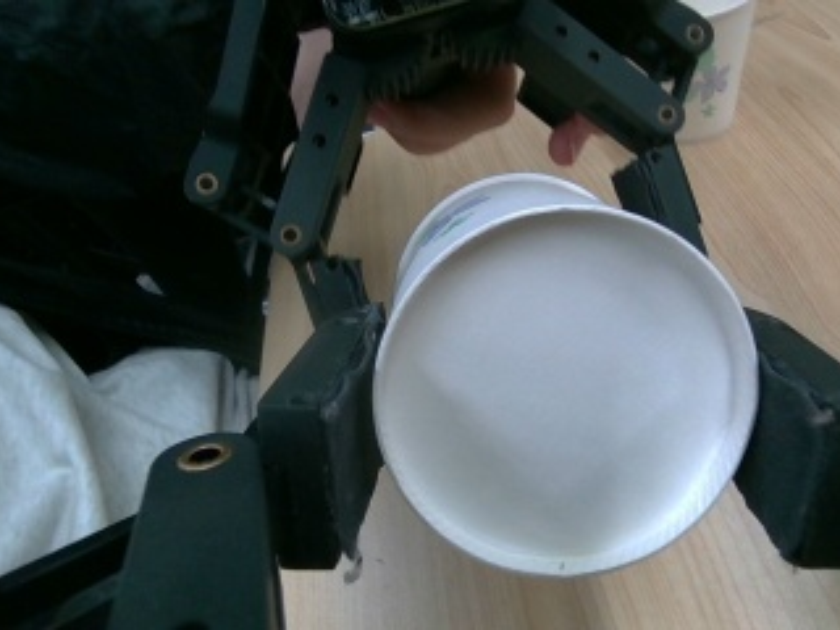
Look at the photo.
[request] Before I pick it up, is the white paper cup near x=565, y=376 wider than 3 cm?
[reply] Yep
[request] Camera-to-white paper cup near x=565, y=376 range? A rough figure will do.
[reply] About 8 cm.
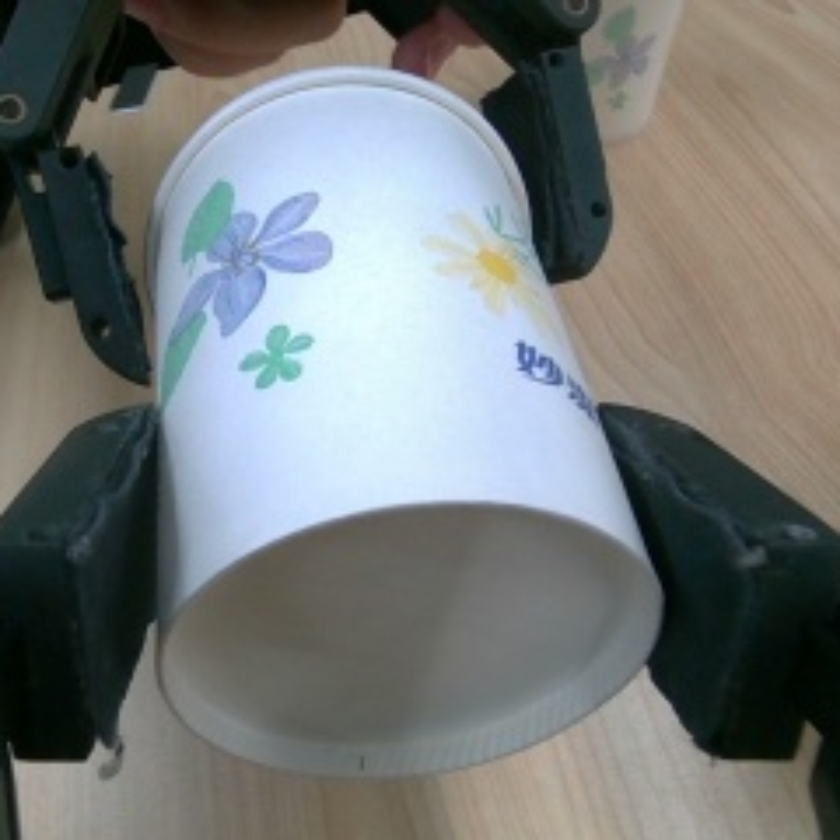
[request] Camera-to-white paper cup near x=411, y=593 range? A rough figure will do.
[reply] About 7 cm.
